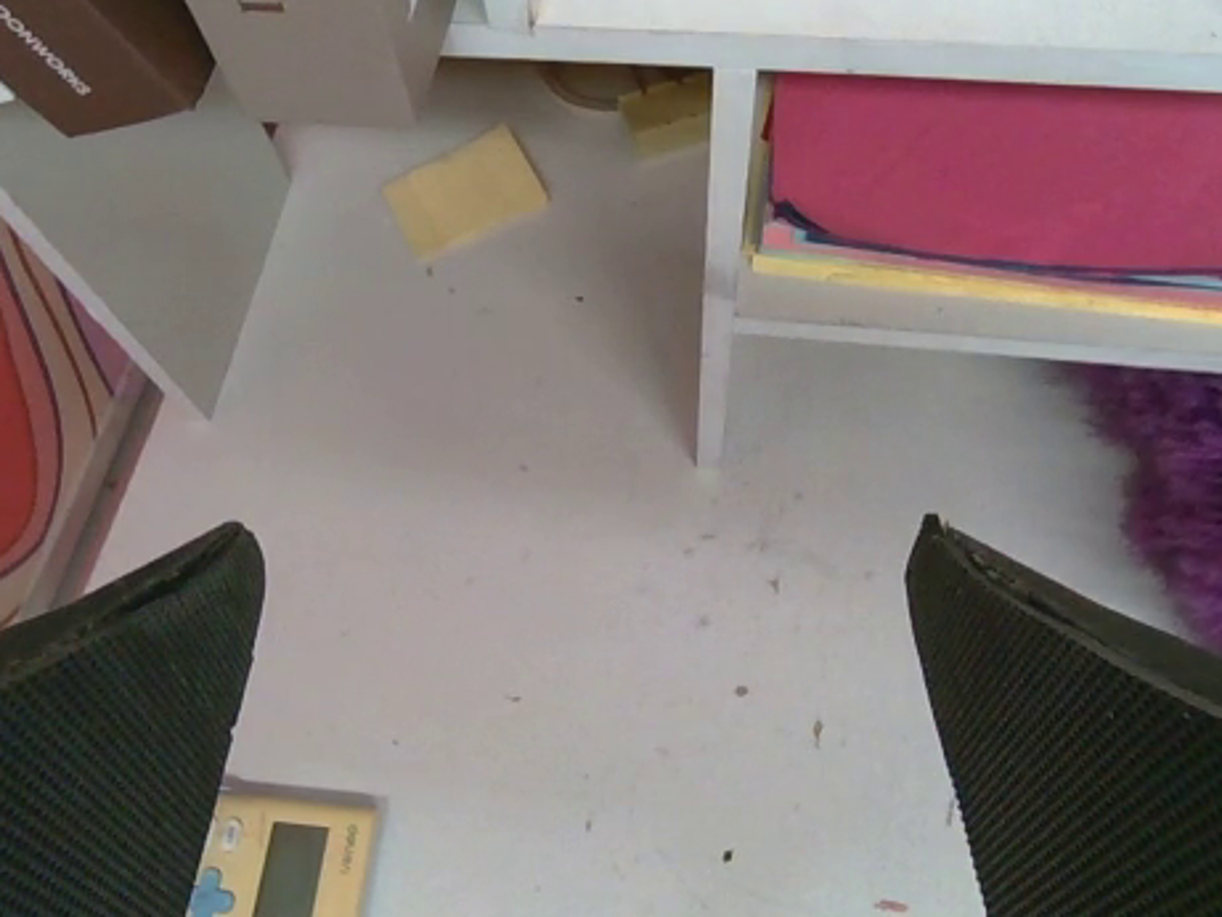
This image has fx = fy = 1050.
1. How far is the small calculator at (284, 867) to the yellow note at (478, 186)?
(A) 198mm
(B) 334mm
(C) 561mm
B
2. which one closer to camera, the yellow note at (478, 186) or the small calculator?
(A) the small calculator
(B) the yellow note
A
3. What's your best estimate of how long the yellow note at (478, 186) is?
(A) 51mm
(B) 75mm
B
